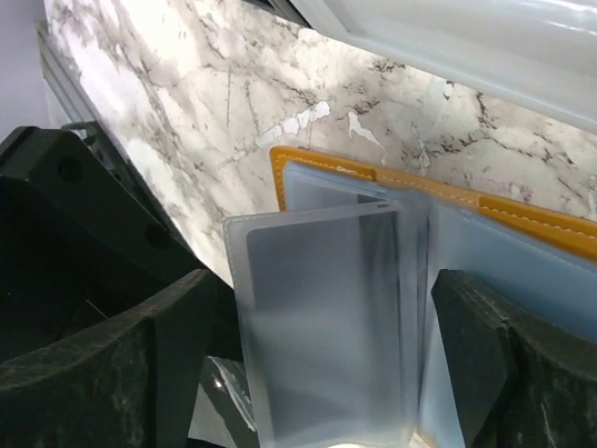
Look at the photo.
Prompt: how far away is point column 428, row 424 from the camera in this shot
Tell me briefly.
Response: 0.173 m or so.

Prompt: what is distance of point column 19, row 380 to the camera
Answer in a sentence.
Response: I'd say 0.071 m.

Prompt: Relative to the camera, is point column 593, row 215 nearer than point column 546, row 389? True or false?
Response: false

Prompt: Estimate the camera's range to point column 3, row 315. Answer in a sentence.
Response: Point column 3, row 315 sits about 0.138 m away.

Prompt: Please determine how far apart point column 19, row 380 and point column 331, row 21 are. Tell me briefly.
Response: 0.095 m or so.

Prompt: What depth would a depth sensor at the camera report for point column 395, row 331? Tell me briefly.
Response: Somewhere near 0.165 m.

